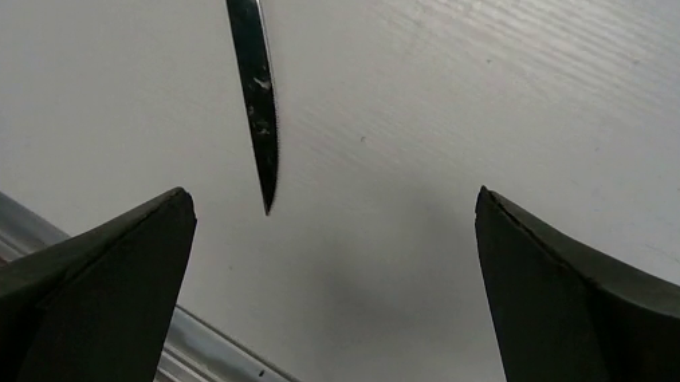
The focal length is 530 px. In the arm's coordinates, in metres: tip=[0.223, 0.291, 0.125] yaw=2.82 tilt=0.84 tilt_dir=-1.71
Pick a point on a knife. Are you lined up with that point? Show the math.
Knife: at (243, 6)
Spot straight below the gripper: (389, 162)
Gap right in the picture ≈ -0.076 m
Gap up in the picture ≈ 0.079 m
Picture right, in the arm's axes = (cos(yaw), sin(yaw)) = (cos(2.82), sin(2.82)) = (-0.949, 0.316)
Picture up, in the arm's axes = (-sin(yaw), cos(yaw)) = (-0.316, -0.949)
Move = gap right × picture right + gap up × picture up = -0.076 × (-0.949, 0.316) + 0.079 × (-0.316, -0.949) = (0.047, -0.099) m
Goal = tip + move = (0.223, 0.291) + (0.047, -0.099) = (0.270, 0.192) m
Distance to move = √(0.047² + (-0.099)²) = 0.110 m
Lined up (within 0.02 m)? 0.110 ≥ 0.02, so no
